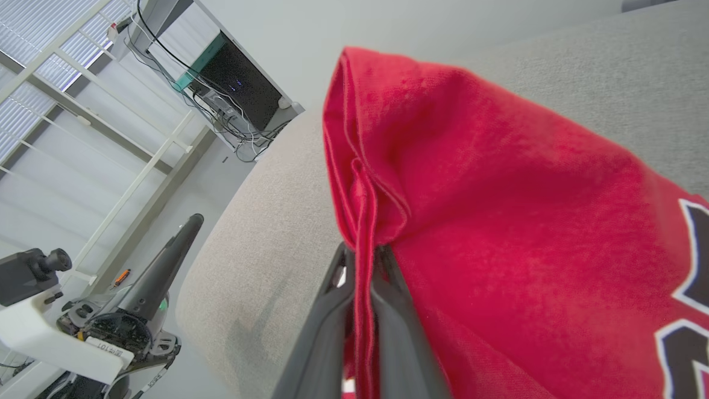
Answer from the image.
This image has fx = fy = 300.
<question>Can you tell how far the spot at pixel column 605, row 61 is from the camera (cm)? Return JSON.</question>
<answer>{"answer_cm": 25.3}</answer>
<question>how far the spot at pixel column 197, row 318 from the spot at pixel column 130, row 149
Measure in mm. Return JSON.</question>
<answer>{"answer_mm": 2409}</answer>
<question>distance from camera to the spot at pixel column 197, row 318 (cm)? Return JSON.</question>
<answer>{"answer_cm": 39.7}</answer>
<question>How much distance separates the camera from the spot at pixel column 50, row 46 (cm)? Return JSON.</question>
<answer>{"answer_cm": 178.4}</answer>
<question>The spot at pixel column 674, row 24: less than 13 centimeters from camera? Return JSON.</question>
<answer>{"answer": false}</answer>
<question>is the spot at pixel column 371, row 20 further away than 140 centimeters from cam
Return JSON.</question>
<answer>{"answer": false}</answer>
